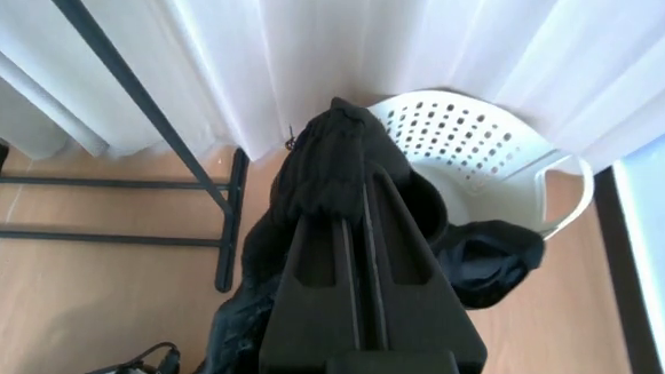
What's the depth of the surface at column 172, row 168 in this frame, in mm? 1104 mm
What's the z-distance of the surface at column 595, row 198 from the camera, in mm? 1079 mm
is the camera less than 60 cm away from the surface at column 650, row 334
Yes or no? No
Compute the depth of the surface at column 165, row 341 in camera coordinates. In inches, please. 36.2 in
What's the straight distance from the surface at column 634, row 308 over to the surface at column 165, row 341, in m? 1.154 m
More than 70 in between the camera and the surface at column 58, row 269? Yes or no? No
